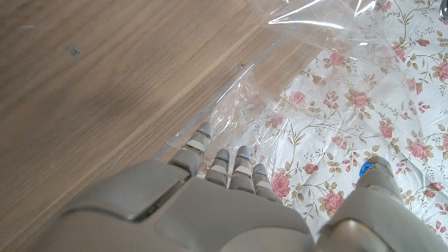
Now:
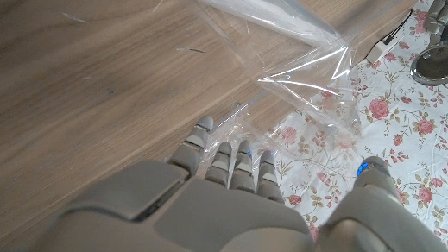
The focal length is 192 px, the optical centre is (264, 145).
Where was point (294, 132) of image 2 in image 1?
[303, 97]
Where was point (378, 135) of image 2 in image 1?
[394, 86]
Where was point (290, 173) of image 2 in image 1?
[303, 141]
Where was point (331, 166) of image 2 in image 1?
[346, 129]
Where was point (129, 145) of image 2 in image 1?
[120, 129]
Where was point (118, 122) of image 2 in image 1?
[98, 99]
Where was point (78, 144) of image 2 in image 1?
[50, 134]
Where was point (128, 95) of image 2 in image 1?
[101, 56]
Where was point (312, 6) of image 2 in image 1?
out of view
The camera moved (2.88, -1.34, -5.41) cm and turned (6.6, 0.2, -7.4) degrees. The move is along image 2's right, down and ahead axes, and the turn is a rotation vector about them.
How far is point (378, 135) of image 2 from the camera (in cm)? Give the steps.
Match in image 1: (394, 86)
Lens distortion: small, but non-square pixels can throw off triangulation
Estimated depth ≈ 73.1 cm
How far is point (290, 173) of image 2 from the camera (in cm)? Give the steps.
Match in image 1: (303, 141)
Lens distortion: small
Without the rotation = (303, 141) rotated by (-6.6, -0.2, 7.4) degrees = (301, 168)
Disparity in x = 301 - 290 = 11 px
Pixels from centre = 301 - 264 = 37 px
Depth = (focal length * move right - pixels from centre * move ahead) / disparity = (192 * 2.88 - 37 * (-5.41)) / 11 = (552.96 - (-200.17)) / 11 = 753.13 / 11 = 68.5 cm
